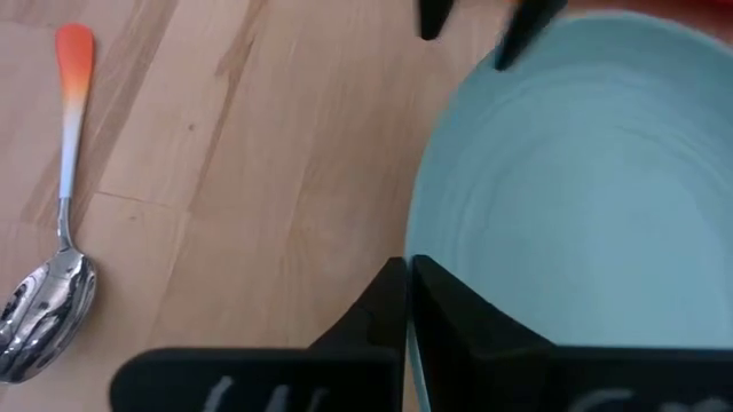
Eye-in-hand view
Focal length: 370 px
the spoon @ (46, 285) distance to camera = 0.147 metres
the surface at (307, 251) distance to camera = 0.171 metres
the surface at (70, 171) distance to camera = 0.170 metres
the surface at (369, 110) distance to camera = 0.194 metres
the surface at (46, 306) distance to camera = 0.143 metres
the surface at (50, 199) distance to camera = 0.167 metres
